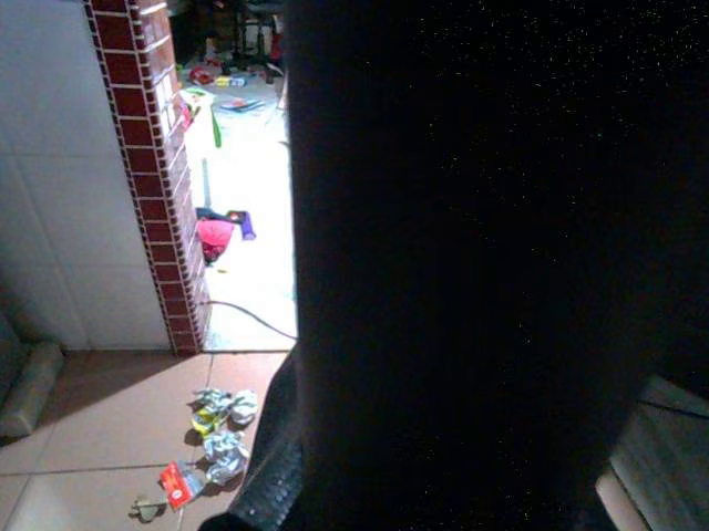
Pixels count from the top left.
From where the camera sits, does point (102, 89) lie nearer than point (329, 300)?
No

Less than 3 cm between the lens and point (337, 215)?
No

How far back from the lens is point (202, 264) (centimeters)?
That's 109.1 cm.

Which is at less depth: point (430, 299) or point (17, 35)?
Point (430, 299) is closer.

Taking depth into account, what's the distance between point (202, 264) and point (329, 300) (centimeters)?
I'd say 108.9 cm.

